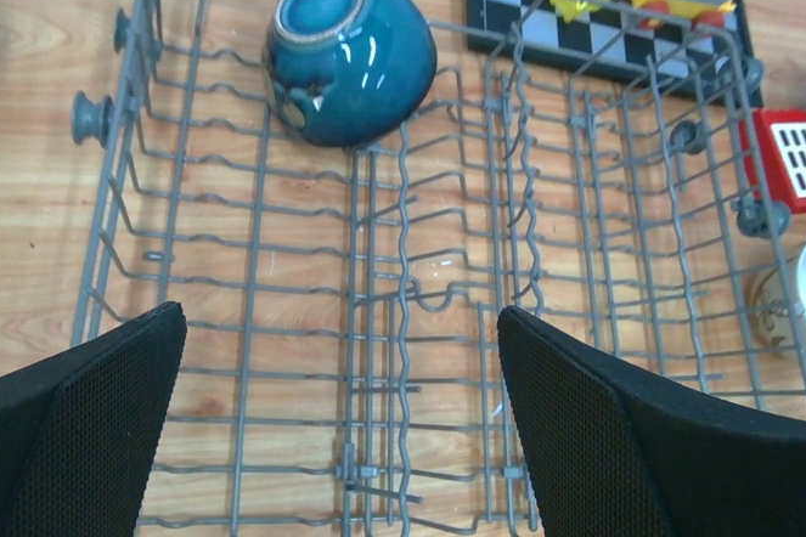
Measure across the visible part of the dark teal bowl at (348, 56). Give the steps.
Real span ~ 11.0 cm
Edge pixels: (265, 42), (432, 79)
Apparent span = sqrt((432 - 265)**2 + (79 - 42)**2) = 171 px
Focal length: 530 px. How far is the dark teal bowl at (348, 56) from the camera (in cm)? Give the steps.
Depth = focal length * real span / apparent span = 530 * 11.0 / 171 = 34.1 cm
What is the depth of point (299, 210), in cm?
38.0
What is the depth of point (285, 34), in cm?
32.0
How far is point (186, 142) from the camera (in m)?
0.376
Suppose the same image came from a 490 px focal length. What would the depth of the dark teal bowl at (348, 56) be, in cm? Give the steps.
Depth = focal length * real span / apparent span = 490 * 11.0 / 171 = 31.5 cm
